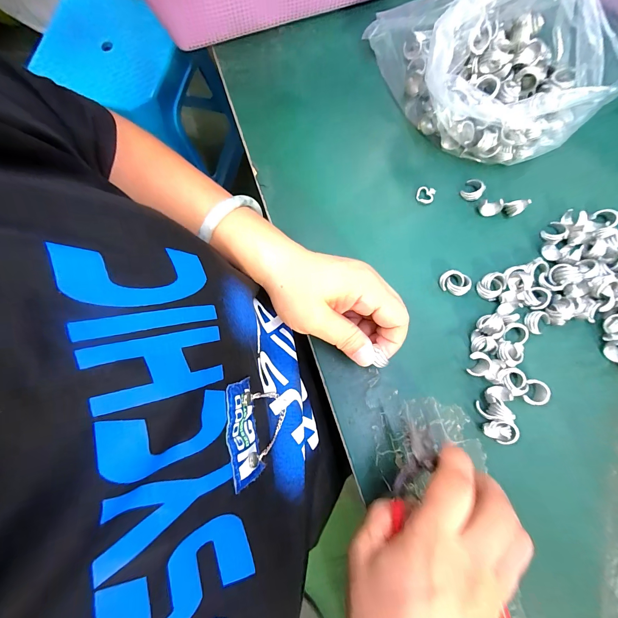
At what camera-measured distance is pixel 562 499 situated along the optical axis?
0.235 metres

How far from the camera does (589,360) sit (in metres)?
0.259

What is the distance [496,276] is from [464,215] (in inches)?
2.62

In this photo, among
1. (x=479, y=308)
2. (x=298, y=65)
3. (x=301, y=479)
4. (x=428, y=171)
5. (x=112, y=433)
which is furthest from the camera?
(x=298, y=65)

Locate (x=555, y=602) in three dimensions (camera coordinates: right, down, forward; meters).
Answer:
(0.177, 0.211, 0.222)

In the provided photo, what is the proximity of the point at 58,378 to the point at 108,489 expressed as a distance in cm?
4.1

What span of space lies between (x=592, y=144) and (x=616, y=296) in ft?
0.556

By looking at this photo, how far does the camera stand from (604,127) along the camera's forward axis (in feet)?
1.038

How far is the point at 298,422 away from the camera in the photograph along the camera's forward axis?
0.719ft

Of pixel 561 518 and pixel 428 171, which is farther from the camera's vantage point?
pixel 428 171

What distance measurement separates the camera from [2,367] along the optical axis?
0.096 metres

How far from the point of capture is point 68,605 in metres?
0.099

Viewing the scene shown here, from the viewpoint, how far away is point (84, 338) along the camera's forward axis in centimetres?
11.3

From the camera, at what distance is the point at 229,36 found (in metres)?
0.324

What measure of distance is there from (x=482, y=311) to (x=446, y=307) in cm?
3.0

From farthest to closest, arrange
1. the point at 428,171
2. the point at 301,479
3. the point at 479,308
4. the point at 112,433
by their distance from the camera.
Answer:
the point at 428,171
the point at 479,308
the point at 301,479
the point at 112,433

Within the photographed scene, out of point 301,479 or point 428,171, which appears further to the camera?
point 428,171

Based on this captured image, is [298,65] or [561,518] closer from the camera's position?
[561,518]

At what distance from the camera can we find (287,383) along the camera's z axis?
0.768 ft

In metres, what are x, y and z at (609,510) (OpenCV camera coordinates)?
(0.227, 0.152, 0.234)

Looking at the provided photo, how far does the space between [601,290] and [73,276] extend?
14.01 inches

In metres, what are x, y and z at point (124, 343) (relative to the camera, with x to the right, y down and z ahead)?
(-0.072, 0.014, 0.121)

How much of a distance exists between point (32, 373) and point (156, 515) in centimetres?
7.1
